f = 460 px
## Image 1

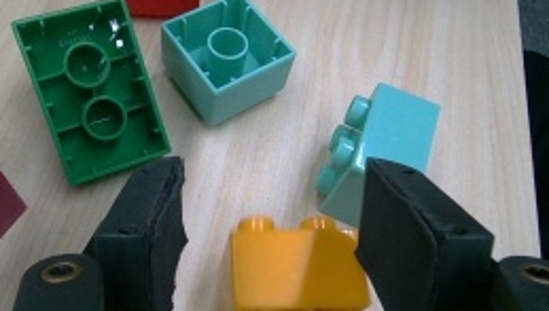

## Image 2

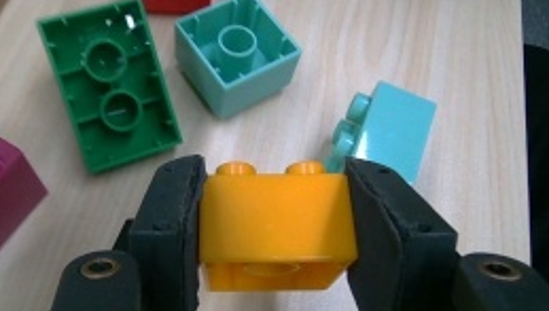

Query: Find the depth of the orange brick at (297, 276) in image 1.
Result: Close to 9.3cm.
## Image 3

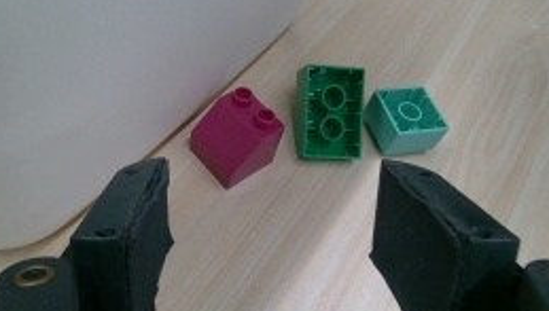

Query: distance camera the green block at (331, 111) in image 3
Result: 24.6cm, roughly.
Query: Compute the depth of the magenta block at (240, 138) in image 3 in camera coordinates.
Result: 21.6cm from the camera.
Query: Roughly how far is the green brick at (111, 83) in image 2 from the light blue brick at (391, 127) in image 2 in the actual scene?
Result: It comes to 8.8cm.
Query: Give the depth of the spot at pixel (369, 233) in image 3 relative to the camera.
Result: Roughly 22.9cm from the viewpoint.
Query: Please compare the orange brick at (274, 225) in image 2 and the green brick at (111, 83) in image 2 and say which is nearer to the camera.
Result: the orange brick
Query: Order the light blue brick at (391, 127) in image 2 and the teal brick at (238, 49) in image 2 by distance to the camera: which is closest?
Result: The nearer one is the light blue brick.
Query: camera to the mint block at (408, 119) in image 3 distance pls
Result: It's about 25.2cm away.
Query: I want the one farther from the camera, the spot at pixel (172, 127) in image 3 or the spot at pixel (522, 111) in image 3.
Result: Farther: the spot at pixel (522, 111) in image 3
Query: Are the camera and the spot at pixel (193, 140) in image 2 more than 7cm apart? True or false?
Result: true
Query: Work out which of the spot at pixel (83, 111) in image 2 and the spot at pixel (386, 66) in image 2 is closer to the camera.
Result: The spot at pixel (83, 111) in image 2 is closer to the camera.
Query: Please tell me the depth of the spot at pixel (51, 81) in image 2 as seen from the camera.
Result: Roughly 16.2cm from the viewpoint.
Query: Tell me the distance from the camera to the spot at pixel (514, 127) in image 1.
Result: The camera is 18.3cm from the spot at pixel (514, 127) in image 1.
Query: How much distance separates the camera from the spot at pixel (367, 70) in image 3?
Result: Approximately 30.4cm.
